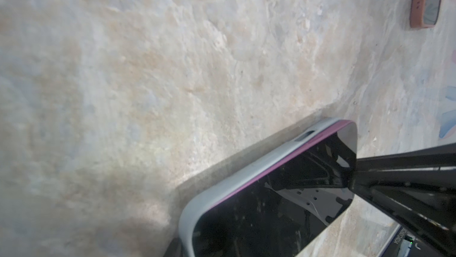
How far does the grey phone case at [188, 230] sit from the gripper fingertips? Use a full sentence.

Measured at the fingertips, my distance to the grey phone case at [188, 230] is 1.5 cm.

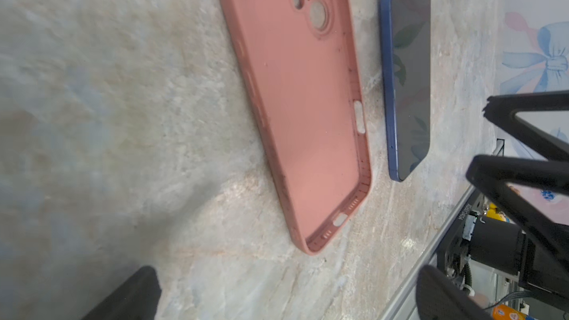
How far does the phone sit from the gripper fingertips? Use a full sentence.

Measured at the fingertips, my distance to the phone is 18.3 cm.

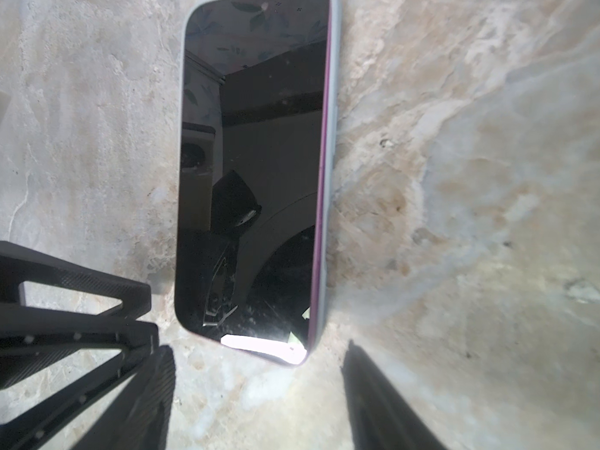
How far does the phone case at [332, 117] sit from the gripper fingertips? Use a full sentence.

Measured at the fingertips, my distance to the phone case at [332, 117] is 9.0 cm.

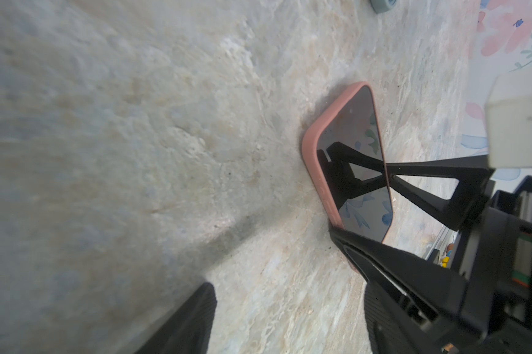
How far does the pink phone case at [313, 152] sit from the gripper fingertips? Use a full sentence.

Measured at the fingertips, my distance to the pink phone case at [313, 152] is 7.0 cm.

